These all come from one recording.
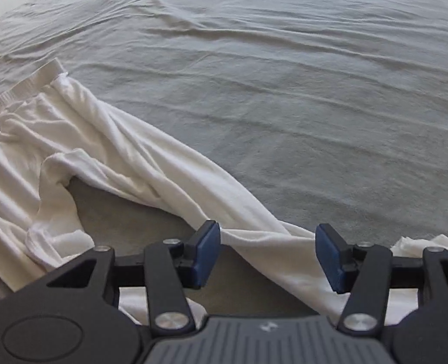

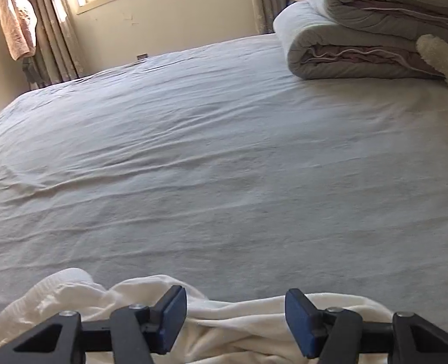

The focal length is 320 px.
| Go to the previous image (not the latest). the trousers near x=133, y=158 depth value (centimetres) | 22 |
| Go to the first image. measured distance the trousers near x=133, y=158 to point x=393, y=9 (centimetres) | 53 |
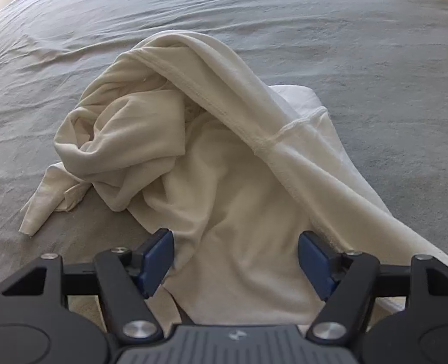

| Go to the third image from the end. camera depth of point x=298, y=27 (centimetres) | 41 |
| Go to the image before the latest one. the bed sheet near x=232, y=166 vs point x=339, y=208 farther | bed sheet near x=232, y=166 |
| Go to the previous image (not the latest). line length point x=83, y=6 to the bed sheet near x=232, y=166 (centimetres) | 251 |
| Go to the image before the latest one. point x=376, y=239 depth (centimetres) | 26 |
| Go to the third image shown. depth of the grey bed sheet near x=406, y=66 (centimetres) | 25 |
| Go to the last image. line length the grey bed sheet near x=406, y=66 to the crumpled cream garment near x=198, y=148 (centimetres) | 21 |
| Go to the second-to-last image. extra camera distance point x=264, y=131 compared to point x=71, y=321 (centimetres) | 41 |
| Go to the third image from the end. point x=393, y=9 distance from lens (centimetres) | 46 |
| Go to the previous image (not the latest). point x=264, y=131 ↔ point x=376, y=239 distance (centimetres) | 27 |
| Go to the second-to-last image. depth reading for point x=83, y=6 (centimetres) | 214 |
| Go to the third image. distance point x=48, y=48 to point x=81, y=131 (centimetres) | 38 |
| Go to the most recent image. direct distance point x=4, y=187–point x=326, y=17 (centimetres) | 39 |
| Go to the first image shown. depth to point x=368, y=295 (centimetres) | 6 |
